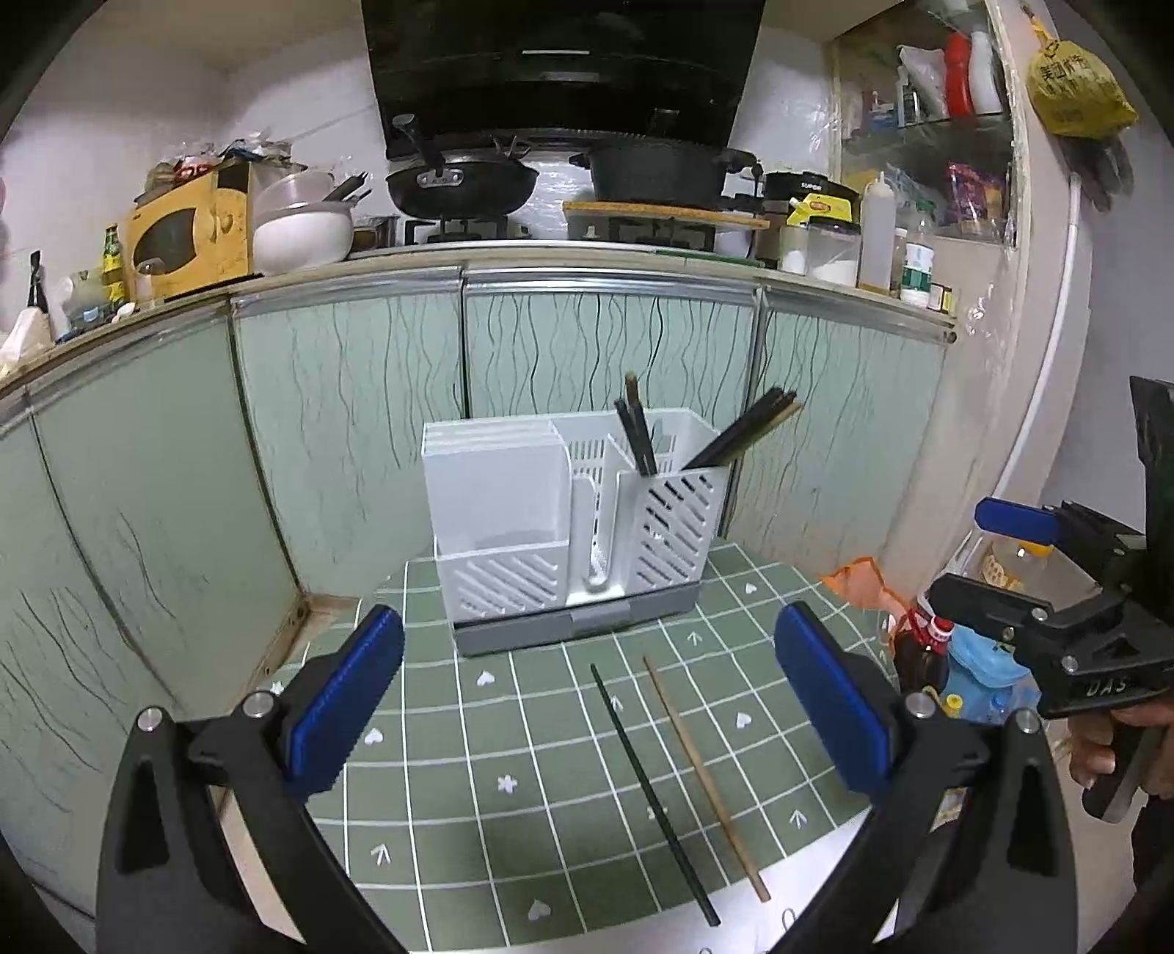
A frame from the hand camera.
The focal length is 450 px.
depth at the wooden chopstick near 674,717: 32.2 cm.
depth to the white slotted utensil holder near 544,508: 34.3 cm.
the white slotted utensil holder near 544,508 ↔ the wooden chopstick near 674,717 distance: 19.8 cm.
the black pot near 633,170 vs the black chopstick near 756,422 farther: The black pot.
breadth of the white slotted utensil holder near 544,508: 16.6 cm.
